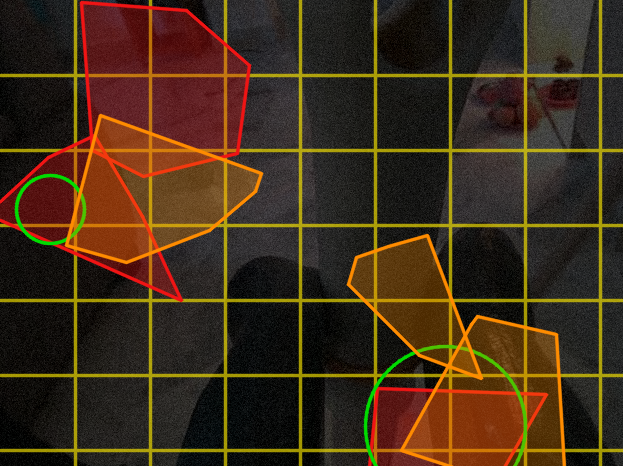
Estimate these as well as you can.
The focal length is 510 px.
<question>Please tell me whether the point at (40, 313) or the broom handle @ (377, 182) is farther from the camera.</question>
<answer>The farther one is the point at (40, 313).</answer>
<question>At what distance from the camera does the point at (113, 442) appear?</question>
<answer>92.2 cm or so.</answer>
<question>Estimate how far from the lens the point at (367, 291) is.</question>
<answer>8.5 cm.</answer>
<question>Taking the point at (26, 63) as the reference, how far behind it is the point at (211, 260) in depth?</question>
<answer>It's 35.1 cm deeper.</answer>
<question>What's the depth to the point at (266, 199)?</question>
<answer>The depth is 146.8 cm.</answer>
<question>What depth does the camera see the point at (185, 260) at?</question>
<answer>The point at (185, 260) sits about 131.5 cm away.</answer>
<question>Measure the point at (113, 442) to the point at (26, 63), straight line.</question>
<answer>About 69.3 cm apart.</answer>
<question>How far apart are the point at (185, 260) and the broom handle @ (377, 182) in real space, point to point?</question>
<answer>About 128.8 cm, straight-line.</answer>
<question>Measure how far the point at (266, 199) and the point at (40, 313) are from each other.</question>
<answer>approx 69.8 cm</answer>
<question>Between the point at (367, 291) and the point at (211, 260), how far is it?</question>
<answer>It's about 123.7 cm.</answer>
